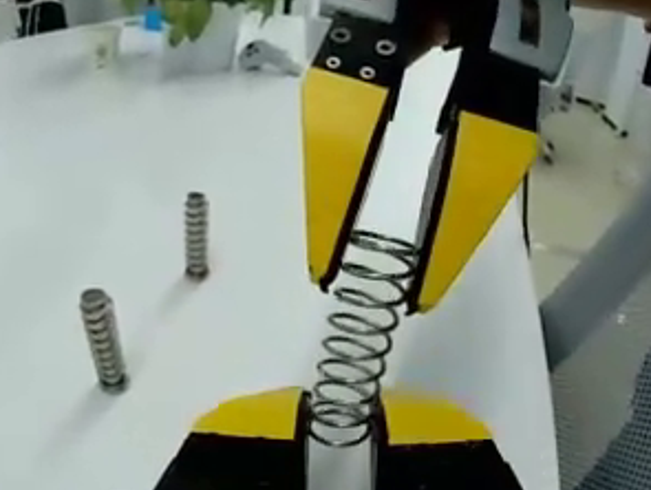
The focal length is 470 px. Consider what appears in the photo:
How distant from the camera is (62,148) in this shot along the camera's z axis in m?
0.431

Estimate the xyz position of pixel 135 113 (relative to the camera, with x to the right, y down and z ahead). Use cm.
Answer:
(-24.6, -16.1, 54.9)

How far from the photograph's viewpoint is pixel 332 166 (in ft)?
0.327

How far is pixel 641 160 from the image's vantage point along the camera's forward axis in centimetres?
325.5

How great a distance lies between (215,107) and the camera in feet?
1.985

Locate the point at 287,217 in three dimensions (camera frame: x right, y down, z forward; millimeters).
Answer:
(-30, -22, 375)

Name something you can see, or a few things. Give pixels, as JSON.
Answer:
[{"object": "spring", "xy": [360, 334]}]

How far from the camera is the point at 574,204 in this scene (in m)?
2.451

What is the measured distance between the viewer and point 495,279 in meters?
0.327

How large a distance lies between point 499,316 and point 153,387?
21.4 cm

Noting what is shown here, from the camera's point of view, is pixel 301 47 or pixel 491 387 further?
pixel 301 47

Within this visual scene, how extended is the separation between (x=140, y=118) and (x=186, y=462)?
1.765ft

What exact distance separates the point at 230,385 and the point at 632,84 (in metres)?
4.924

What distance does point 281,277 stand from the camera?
0.308m

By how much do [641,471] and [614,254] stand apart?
146 millimetres

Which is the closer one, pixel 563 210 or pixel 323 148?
pixel 323 148

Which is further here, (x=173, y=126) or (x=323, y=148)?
(x=173, y=126)

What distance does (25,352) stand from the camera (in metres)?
0.214
